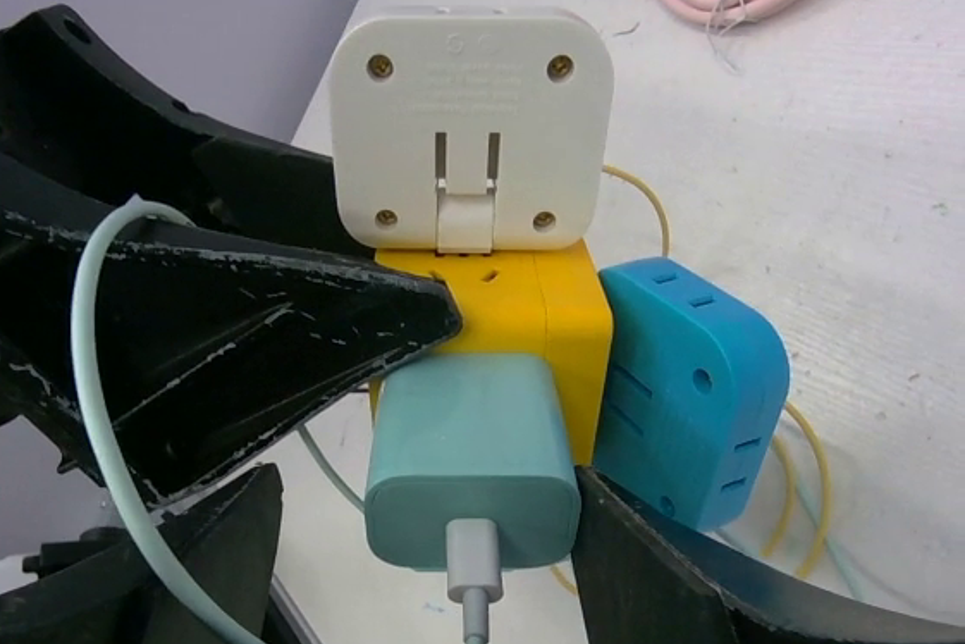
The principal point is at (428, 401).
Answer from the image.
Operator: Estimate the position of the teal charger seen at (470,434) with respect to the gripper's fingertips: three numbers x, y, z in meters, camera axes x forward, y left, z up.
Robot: [-0.014, -0.010, 0.011]
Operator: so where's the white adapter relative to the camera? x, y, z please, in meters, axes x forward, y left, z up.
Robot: [0.153, -0.010, 0.065]
